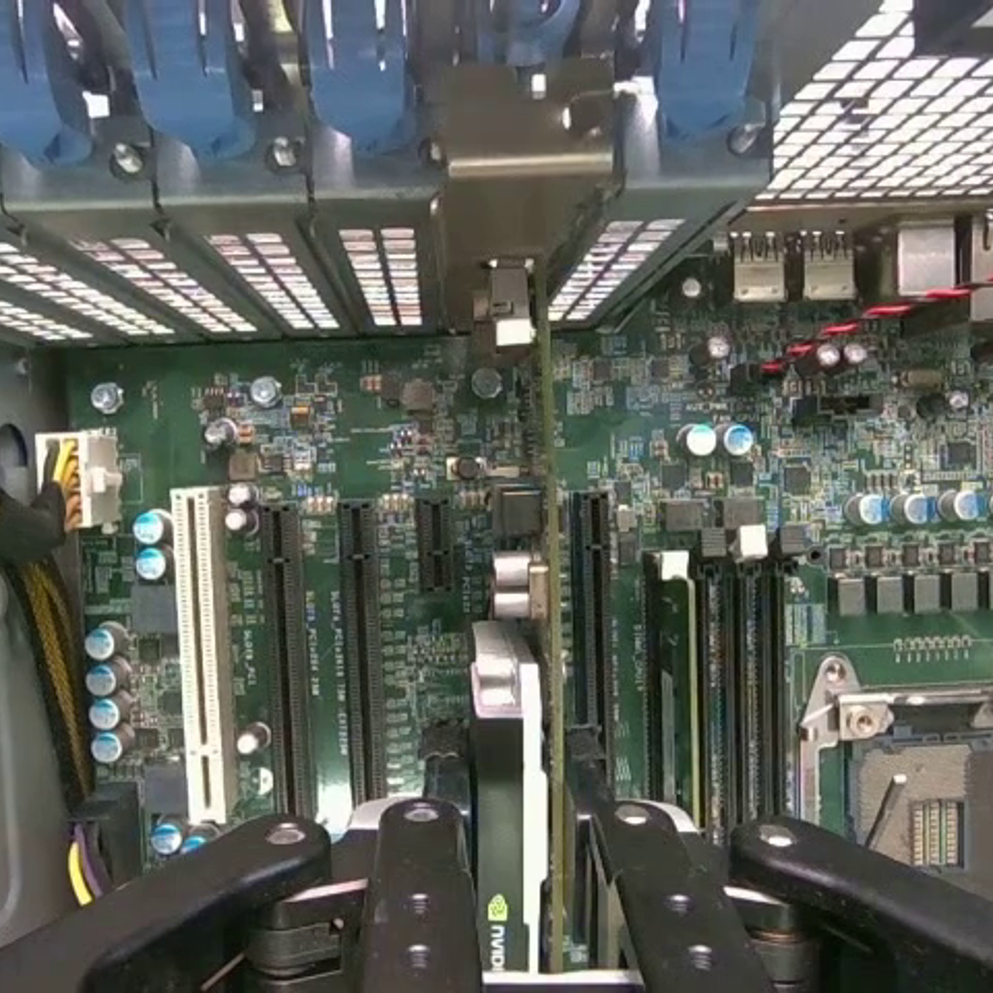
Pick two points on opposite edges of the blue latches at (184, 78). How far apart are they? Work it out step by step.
Real size: about 1.1 cm
Edge pixels: (138, 87), (229, 70)
Size in pixels = sqrt((229 - 138)^2 + (87 - 70)^2) = 93 px
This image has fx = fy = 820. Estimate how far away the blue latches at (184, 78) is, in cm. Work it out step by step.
Depth = focal length * real size / size in pixels = 820 * 1.1 / 93 = 9.7 cm
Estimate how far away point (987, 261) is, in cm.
19.0
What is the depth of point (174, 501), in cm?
20.2
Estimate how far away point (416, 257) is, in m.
0.140
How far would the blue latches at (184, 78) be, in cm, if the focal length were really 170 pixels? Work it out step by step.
Depth = focal length * real size / size in pixels = 170 * 1.1 / 93 = 2.0 cm
